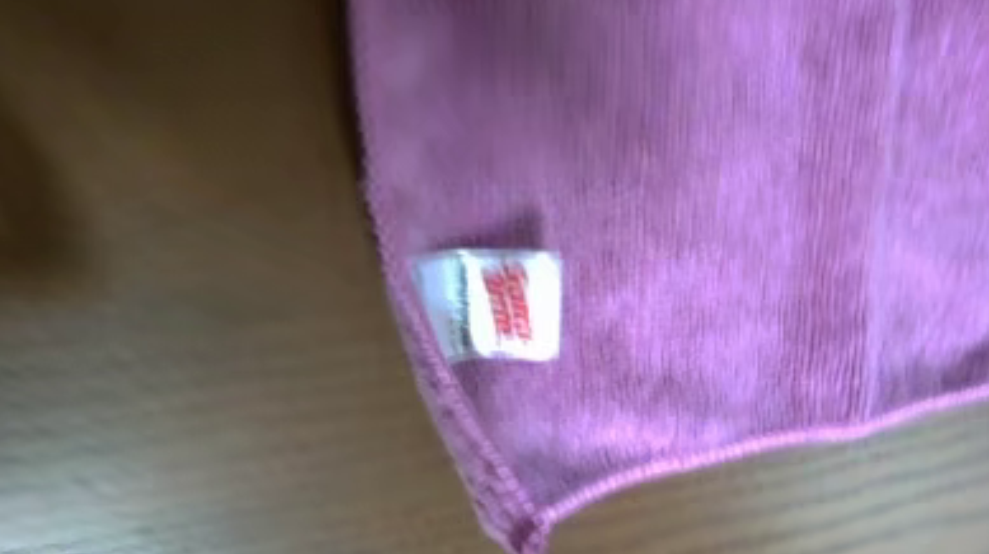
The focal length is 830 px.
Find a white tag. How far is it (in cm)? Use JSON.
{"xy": [491, 288], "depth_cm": 16.4}
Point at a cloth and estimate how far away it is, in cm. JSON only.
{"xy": [809, 82], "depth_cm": 19.1}
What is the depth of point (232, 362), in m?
0.146
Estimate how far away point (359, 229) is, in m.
0.151
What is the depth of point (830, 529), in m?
0.237
